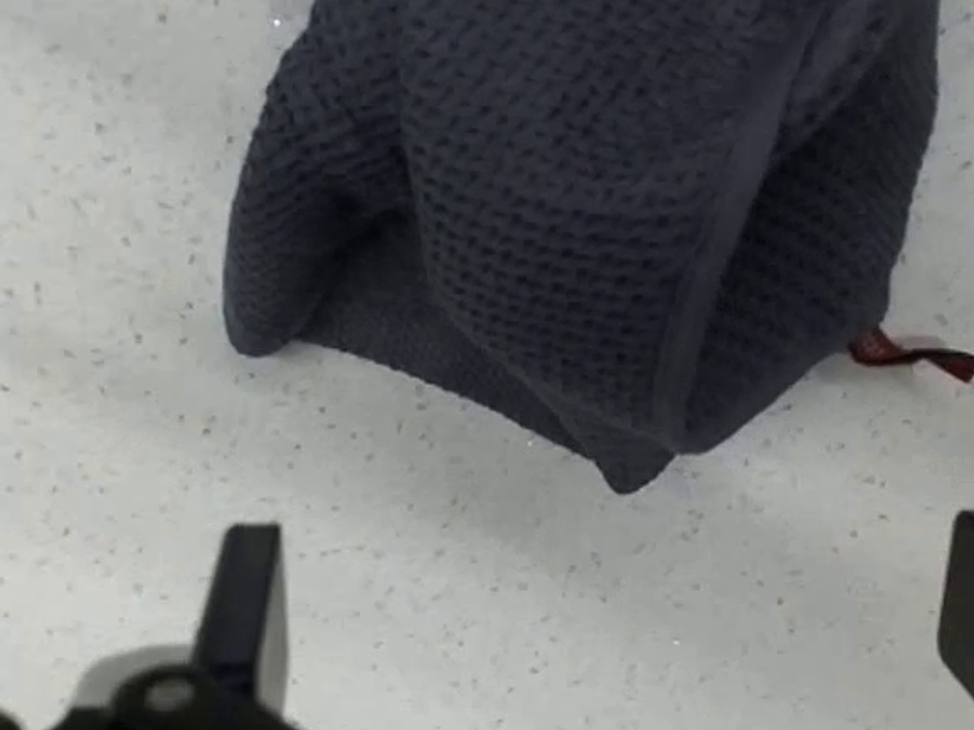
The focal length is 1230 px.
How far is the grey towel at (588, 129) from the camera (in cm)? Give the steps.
Physical span ≈ 13.2 cm
Endpoints: (273, 78), (916, 183)
Span in pixels = √((916 - 273)² + (183 - 78)²) = 652 px
Distance from the camera = focal length · physical span / span in pixels = 1230 · 13.2 / 652 = 24.9 cm
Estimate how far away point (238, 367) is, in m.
0.336
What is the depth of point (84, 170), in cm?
30.5
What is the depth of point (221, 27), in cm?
28.4
